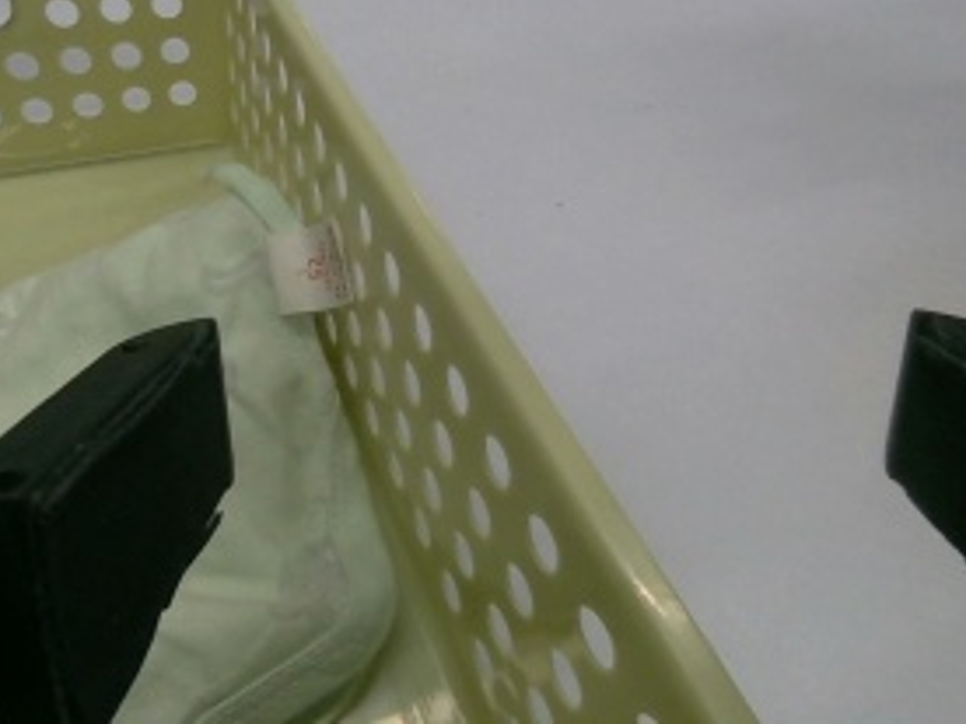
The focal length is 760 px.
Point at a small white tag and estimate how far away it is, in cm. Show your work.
Pixel: (313, 285)
Opposite edges: (299, 231), (318, 309)
Apparent span = √((318 - 299)² + (309 - 231)²) = 80 px
Physical span ≈ 2.0 cm
Distance from the camera = focal length × physical span / apparent span = 760 × 2.0 / 80 = 19.0 cm
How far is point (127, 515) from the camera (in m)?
0.070
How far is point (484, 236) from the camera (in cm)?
26.2
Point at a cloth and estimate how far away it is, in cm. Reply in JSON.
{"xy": [274, 624], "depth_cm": 14.3}
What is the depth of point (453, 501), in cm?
14.3
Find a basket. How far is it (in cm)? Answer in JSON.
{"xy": [152, 71], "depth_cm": 24.9}
